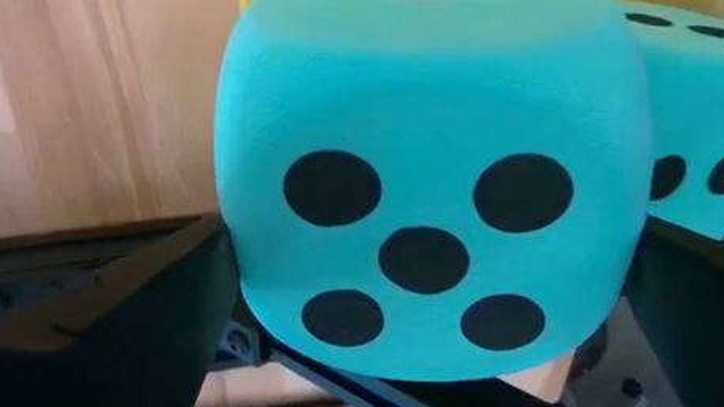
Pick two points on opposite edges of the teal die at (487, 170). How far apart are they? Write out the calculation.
Actual span ≈ 7.7 cm
Opposite edges: (215, 170), (650, 170)
Span in the image = 650 - 215 = 435 px
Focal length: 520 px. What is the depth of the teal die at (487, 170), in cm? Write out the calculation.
Depth = focal length · actual span / span in the image = 520 · 7.7 / 435 = 9.2 cm
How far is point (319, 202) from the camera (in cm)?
8.9
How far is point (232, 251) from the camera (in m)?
0.098
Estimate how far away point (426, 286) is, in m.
0.095
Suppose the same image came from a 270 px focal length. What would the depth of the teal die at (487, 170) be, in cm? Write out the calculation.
Depth = focal length · actual span / span in the image = 270 · 7.7 / 435 = 4.8 cm
